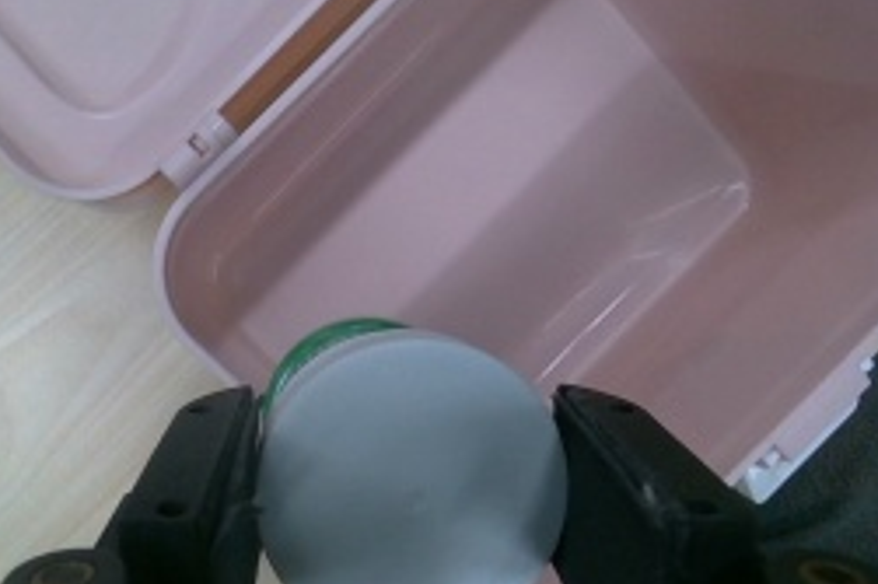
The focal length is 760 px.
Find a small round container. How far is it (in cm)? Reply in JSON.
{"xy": [411, 452], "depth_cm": 9.4}
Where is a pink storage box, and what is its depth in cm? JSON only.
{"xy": [659, 180], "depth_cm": 32.2}
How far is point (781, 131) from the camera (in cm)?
29.4
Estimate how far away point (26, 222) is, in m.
0.300
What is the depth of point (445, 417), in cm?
9.4
